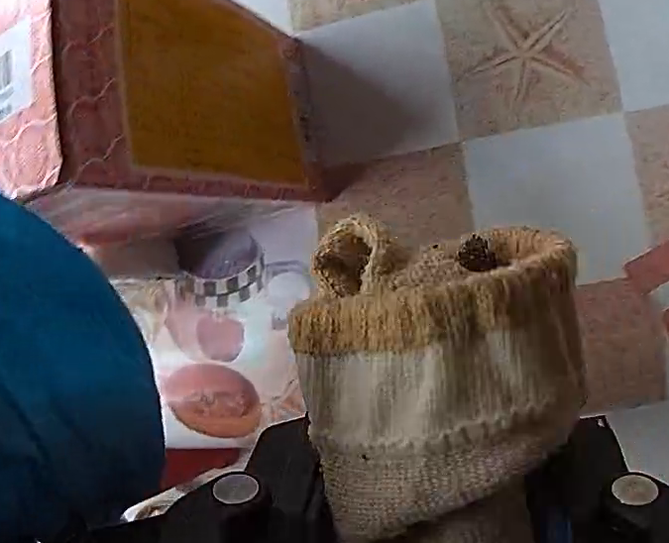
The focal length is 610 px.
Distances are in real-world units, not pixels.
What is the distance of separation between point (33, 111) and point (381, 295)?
9.3 centimetres

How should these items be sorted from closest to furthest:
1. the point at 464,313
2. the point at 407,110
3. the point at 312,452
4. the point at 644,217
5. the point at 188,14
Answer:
the point at 464,313 < the point at 312,452 < the point at 188,14 < the point at 644,217 < the point at 407,110

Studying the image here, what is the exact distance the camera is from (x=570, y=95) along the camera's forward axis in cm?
21.5

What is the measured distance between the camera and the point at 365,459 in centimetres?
7.5

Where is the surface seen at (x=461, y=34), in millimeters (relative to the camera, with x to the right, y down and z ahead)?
(49, -95, 229)

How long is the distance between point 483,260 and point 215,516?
5.5 cm

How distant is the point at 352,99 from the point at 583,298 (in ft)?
0.406

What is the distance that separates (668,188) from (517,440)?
17.4 cm

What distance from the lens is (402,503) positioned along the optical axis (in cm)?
7.3

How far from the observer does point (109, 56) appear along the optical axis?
135 millimetres

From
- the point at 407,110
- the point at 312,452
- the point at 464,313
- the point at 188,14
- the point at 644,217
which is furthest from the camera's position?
the point at 407,110

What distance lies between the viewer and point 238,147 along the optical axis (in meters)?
0.192

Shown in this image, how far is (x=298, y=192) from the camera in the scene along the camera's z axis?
0.757 feet

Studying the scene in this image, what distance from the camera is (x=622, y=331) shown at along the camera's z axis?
0.210 meters

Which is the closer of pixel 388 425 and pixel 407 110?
pixel 388 425

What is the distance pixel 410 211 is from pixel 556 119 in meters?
0.068

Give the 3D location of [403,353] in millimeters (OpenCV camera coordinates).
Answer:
(8, 10, 72)

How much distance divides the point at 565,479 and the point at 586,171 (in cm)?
16.4

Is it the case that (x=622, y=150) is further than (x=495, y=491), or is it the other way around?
(x=622, y=150)

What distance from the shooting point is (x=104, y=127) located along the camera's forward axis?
13.1 centimetres

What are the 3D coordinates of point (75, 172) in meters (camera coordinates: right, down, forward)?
(-0.056, -0.020, 0.121)

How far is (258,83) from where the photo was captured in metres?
0.213

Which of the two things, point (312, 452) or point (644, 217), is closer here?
point (312, 452)
